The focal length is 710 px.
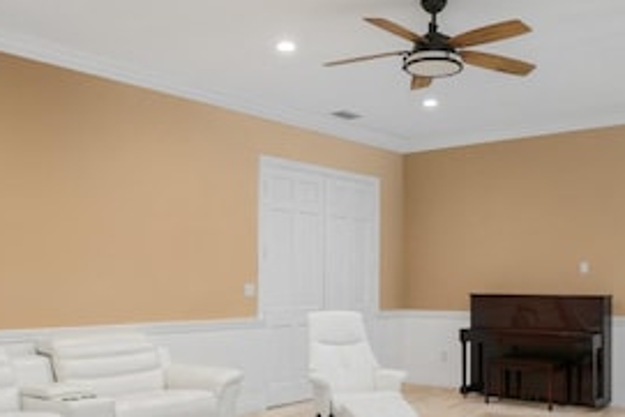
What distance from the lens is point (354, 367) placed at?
5.26 meters

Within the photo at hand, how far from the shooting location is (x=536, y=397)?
22.0 feet

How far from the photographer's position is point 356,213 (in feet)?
25.7

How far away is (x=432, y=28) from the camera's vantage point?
4212 millimetres

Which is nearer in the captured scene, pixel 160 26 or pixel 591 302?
pixel 160 26

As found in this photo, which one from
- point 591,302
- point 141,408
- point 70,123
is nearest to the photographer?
point 141,408

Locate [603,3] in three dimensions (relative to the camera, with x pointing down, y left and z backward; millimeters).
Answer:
(-1198, -1730, -4325)

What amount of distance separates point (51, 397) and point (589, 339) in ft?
15.0

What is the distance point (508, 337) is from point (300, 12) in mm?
3856

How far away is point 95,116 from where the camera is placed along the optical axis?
553 cm

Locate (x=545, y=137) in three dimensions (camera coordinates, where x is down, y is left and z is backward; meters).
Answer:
(-0.71, -2.41, -7.38)

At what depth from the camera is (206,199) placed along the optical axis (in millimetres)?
6248

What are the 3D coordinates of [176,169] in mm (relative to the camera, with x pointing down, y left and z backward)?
(-302, 1122, -6050)

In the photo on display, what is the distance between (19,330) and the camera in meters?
4.92

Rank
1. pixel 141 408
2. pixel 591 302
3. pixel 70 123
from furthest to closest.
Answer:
pixel 591 302 → pixel 70 123 → pixel 141 408

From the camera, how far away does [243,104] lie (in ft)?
21.7

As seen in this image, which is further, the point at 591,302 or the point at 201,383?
the point at 591,302

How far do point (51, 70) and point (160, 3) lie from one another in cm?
127

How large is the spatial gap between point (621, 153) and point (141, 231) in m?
4.53

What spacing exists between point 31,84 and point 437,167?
4.57 m

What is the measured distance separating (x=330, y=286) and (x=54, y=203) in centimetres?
315

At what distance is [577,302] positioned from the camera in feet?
21.9

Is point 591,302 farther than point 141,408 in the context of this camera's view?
Yes
